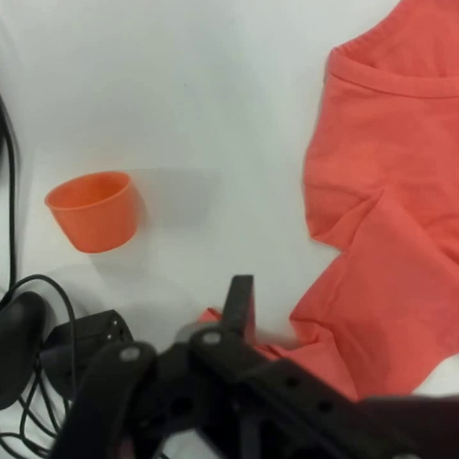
the orange cup - width - 0.054 m.
the orange cup range from camera - 0.311 m.
